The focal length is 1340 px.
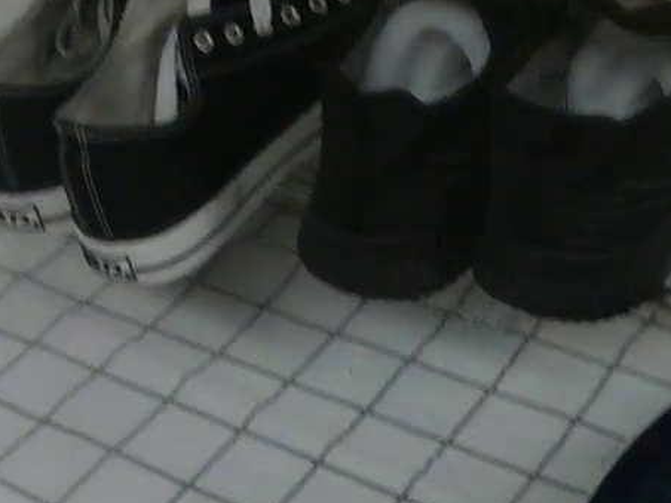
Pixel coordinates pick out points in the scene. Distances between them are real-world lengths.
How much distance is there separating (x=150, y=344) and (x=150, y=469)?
9.2 centimetres

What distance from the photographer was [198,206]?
65.8 cm

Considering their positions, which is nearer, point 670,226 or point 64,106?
point 670,226

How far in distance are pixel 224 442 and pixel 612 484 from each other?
218mm

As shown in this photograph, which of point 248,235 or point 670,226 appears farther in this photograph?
point 248,235

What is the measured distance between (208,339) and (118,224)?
0.11 meters

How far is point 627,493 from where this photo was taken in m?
0.51

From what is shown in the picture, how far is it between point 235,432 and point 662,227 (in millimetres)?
236

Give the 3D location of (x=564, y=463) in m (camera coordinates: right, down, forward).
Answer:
(0.106, 0.098, 0.613)

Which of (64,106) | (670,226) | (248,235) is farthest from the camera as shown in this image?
(248,235)

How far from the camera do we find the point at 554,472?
611 millimetres

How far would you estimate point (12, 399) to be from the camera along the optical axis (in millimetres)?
714

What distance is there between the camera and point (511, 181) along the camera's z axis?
1.898ft

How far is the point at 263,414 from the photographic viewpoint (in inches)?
26.51

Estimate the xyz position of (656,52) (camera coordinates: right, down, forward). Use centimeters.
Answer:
(13.7, -8.5, 57.5)

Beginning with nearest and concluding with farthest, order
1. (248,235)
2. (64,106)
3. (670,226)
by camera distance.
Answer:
1. (670,226)
2. (64,106)
3. (248,235)

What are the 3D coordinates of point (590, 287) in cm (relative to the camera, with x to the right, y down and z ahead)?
(10.8, 1.5, 56.4)

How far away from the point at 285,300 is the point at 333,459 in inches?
5.01

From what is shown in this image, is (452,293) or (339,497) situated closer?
(339,497)

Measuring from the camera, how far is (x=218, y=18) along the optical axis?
2.292 ft

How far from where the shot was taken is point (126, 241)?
0.64 m

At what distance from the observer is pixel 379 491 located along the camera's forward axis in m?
0.62

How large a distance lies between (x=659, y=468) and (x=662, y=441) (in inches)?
1.19
